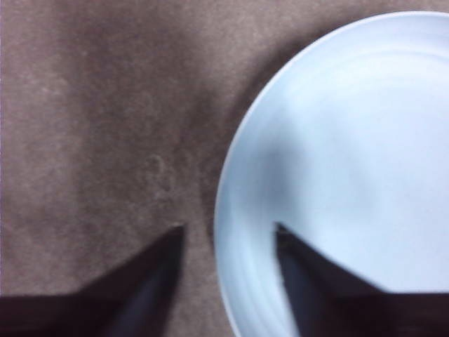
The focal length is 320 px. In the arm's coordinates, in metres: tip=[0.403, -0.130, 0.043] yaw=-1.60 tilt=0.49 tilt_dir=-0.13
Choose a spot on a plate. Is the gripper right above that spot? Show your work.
Plate: at (337, 154)
Going straight down, the gripper lands at: (228, 231)
Gap right in the picture ≈ 0.058 m
Gap up in the picture ≈ 0.039 m
Picture right, in the arm's axes = (cos(yaw), sin(yaw)) = (cos(-1.60), sin(-1.60)) = (-0.029, -1.000)
Picture up, in the arm's axes = (-sin(yaw), cos(yaw)) = (1.000, -0.029)
Move = gap right × picture right + gap up × picture up = 0.058 × (-0.029, -1.000) + 0.039 × (1.000, -0.029) = (0.037, -0.059) m
Goal = tip + move = (0.403, -0.130) + (0.037, -0.059) = (0.440, -0.189) m
Length of the move = √(0.037² + (-0.059)²) = 0.070 m
Lined up (within 0.02 m)? 0.070 ≥ 0.02, so no
